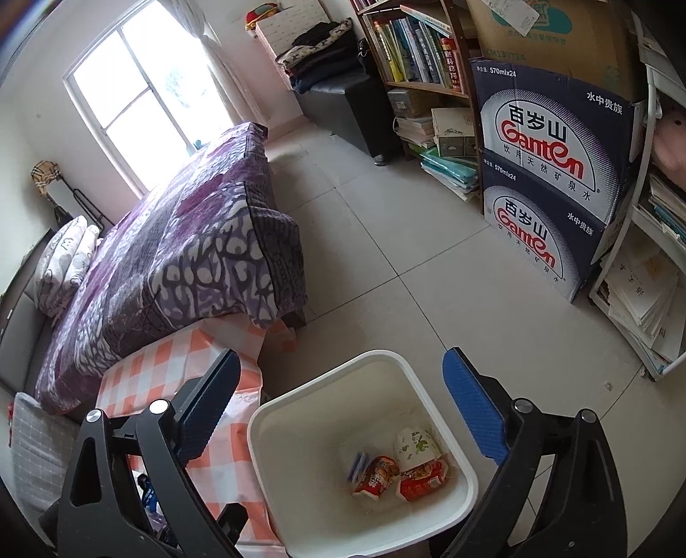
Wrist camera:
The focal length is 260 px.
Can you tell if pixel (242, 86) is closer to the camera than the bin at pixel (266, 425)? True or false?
false
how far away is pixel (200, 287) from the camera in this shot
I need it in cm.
47.3
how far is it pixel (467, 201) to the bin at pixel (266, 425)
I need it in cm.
81.9
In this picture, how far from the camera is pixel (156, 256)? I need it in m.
0.534
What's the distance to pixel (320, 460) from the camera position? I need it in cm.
38.0
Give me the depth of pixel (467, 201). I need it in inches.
30.1
